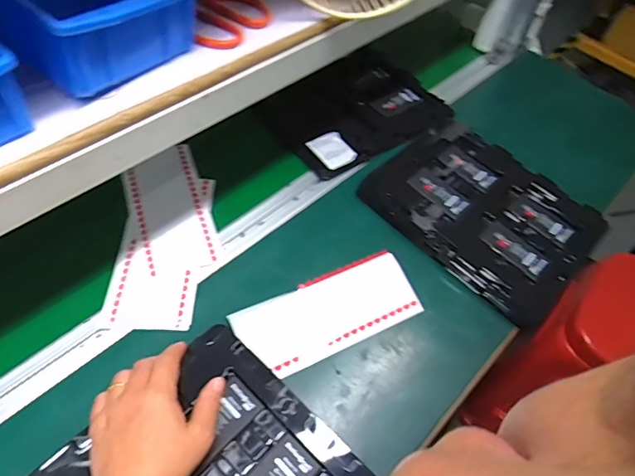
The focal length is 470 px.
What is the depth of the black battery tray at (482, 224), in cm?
63.1
